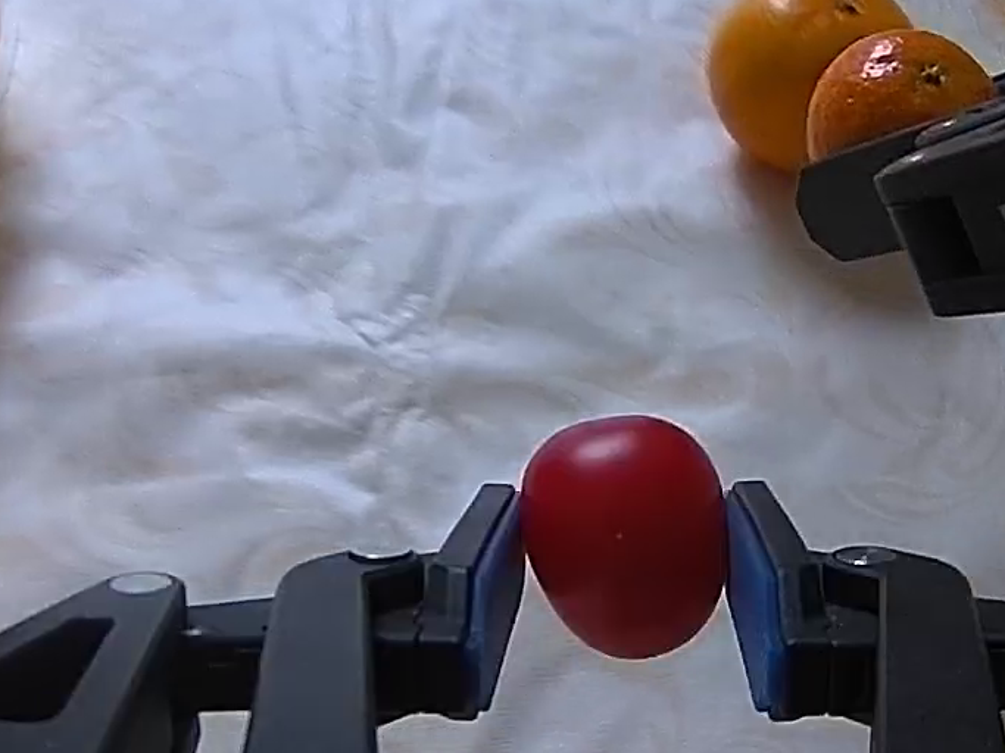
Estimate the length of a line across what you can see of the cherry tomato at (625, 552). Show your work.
Real size ≈ 3.2 cm
Opposite edges: (613, 418), (636, 658)
Size in the image = √((636 − 613)² + (658 − 418)²) = 241 px
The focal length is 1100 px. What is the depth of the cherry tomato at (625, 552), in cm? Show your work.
Depth = focal length × real size / size in the image = 1100 × 3.2 / 241 = 14.6 cm
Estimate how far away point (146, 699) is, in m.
0.080
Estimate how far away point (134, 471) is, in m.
0.232
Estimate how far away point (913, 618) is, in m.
0.092
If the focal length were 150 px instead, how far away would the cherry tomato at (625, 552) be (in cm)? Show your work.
Depth = focal length × real size / size in the image = 150 × 3.2 / 241 = 2.0 cm
